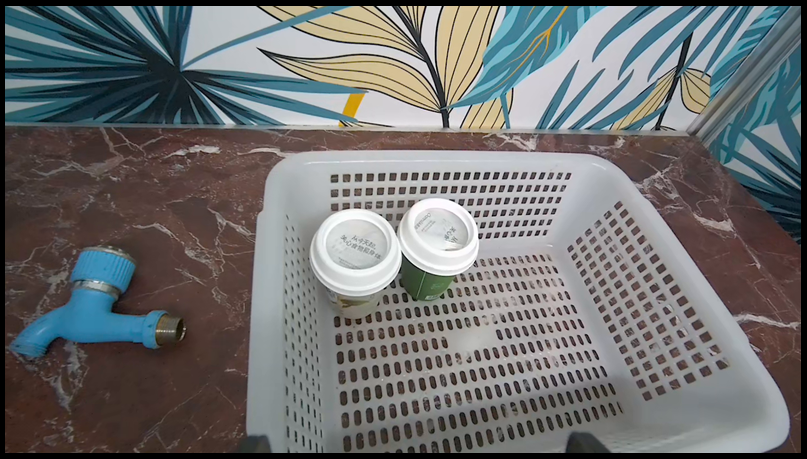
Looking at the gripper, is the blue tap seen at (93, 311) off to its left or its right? left
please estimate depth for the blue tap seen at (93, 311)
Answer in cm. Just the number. 28.1
